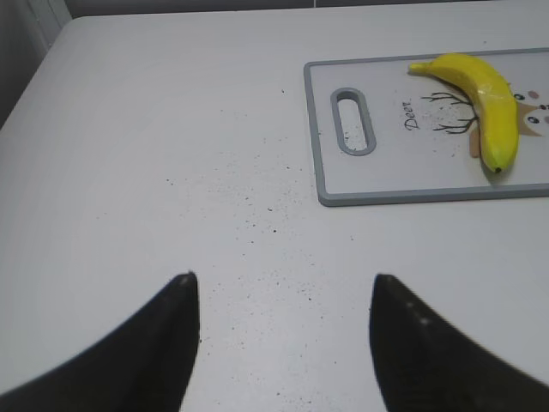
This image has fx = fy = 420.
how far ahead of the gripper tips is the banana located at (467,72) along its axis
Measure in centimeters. I'd say 38.4 cm.
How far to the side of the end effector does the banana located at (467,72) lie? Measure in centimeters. Estimate: 20.6 cm to the right.
